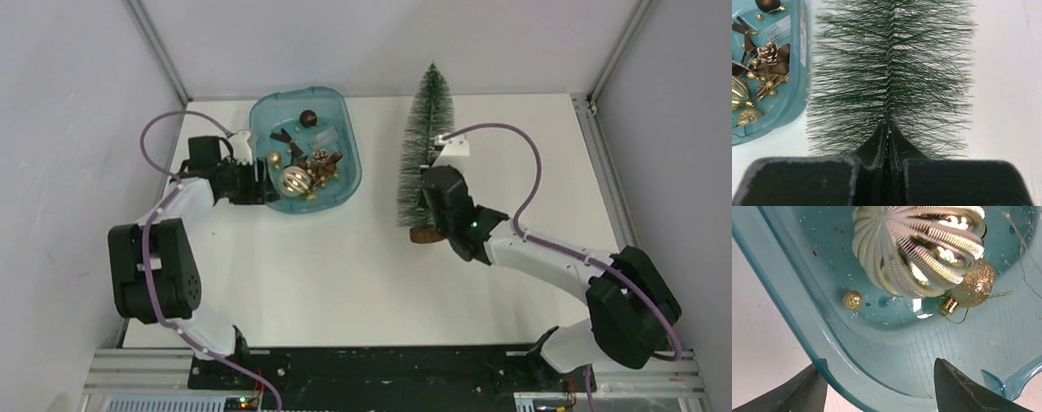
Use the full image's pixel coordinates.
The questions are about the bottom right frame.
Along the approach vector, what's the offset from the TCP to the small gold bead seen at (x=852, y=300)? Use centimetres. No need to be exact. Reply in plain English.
The forward offset of the small gold bead seen at (x=852, y=300) from the gripper's fingertips along the approach axis is 6 cm.
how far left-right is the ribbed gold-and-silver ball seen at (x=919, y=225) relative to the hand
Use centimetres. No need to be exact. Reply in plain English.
To line the gripper up with the ribbed gold-and-silver ball seen at (x=919, y=225), it needs to move 2 cm right.
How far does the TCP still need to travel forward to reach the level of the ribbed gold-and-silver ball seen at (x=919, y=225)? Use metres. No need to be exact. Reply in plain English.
The along-axis distance from the fingertips to the ribbed gold-and-silver ball seen at (x=919, y=225) works out to 0.05 m.
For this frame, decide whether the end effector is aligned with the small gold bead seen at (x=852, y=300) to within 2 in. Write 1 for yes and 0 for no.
1
